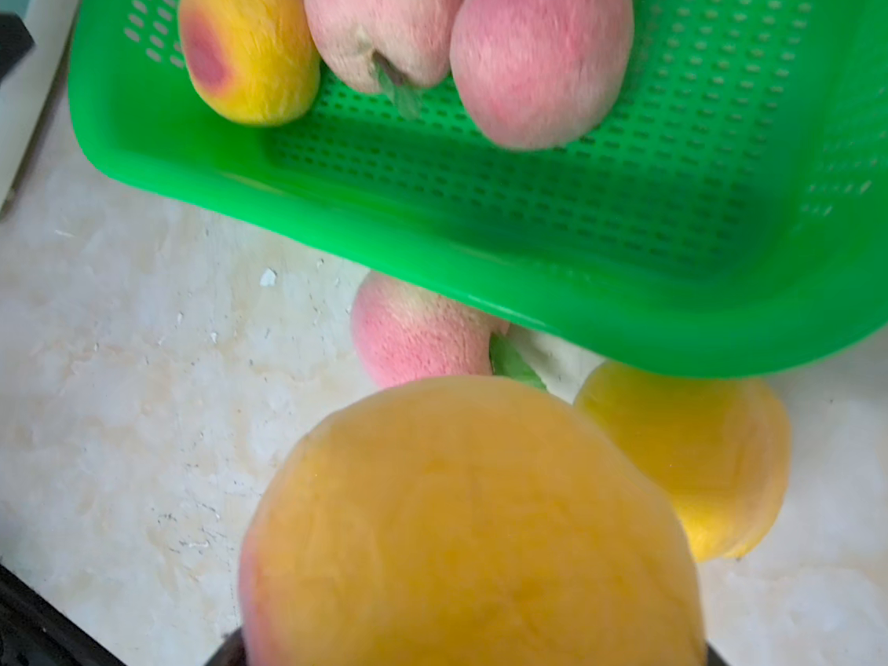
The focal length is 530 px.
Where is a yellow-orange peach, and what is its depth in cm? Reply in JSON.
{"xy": [473, 550], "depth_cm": 7.0}
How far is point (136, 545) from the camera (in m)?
0.36
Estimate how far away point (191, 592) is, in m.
0.34
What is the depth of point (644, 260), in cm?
24.1
